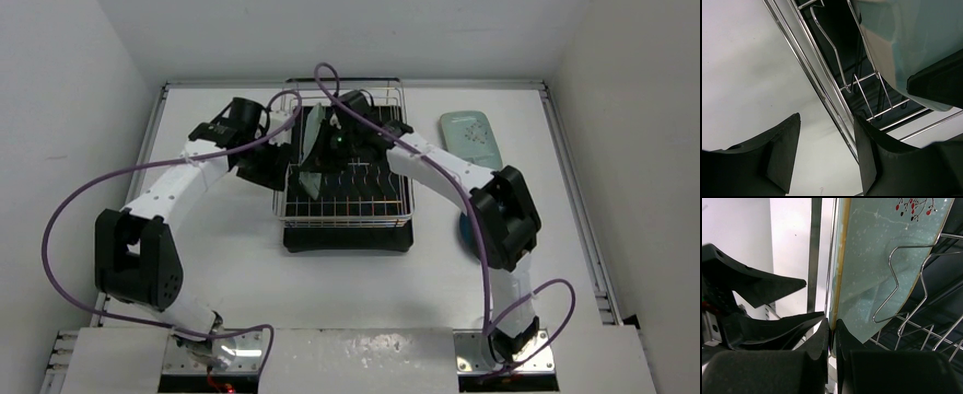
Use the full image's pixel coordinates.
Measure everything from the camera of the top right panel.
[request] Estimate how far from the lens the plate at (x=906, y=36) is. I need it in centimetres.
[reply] 9
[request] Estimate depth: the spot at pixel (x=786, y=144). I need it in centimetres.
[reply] 11
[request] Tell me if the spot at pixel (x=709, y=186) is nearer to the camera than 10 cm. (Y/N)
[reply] Y
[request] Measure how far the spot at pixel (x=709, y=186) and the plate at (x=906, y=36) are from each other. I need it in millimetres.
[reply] 105
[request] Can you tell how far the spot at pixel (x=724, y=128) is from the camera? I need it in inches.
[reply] 11
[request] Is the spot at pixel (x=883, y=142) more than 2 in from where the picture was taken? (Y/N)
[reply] Y
